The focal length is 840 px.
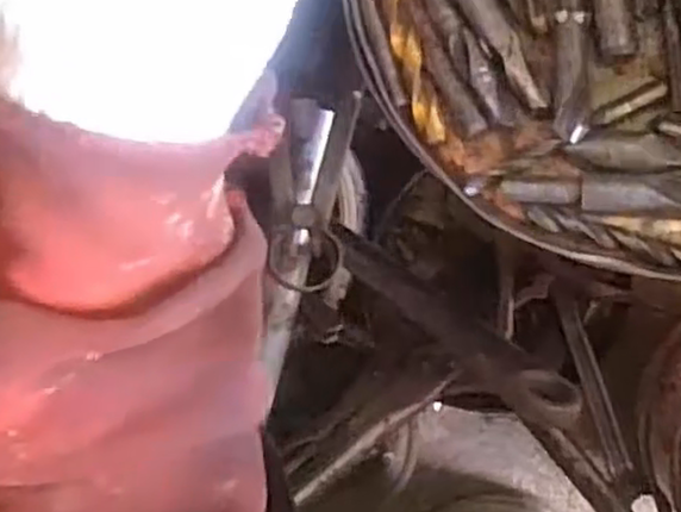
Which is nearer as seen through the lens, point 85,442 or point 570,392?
point 85,442

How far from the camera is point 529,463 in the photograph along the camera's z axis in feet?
2.176

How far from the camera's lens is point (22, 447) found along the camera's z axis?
0.219 meters

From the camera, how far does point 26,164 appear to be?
0.639 feet

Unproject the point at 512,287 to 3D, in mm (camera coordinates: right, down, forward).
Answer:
(120, 21, 580)

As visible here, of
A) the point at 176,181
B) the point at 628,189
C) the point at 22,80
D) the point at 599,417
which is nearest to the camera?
the point at 22,80

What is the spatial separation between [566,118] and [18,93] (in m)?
0.148

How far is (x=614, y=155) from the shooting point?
239 mm

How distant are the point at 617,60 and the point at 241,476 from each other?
170mm

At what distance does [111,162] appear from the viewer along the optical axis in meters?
0.199

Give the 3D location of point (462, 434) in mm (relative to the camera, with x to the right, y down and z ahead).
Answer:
(98, 138, 677)

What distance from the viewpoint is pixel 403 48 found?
265 mm

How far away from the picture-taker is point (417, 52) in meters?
0.264

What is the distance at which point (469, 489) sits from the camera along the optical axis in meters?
0.695

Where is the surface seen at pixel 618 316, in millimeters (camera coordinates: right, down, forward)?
(190, 41, 565)

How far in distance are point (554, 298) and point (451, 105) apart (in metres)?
0.347

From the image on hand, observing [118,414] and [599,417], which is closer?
[118,414]

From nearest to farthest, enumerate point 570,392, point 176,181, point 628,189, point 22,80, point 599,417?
point 22,80
point 176,181
point 628,189
point 570,392
point 599,417

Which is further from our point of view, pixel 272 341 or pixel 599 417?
pixel 599 417

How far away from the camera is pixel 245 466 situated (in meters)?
0.258

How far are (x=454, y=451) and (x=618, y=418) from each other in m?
0.164

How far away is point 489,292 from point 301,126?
27.9 cm

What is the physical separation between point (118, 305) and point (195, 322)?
0.075ft
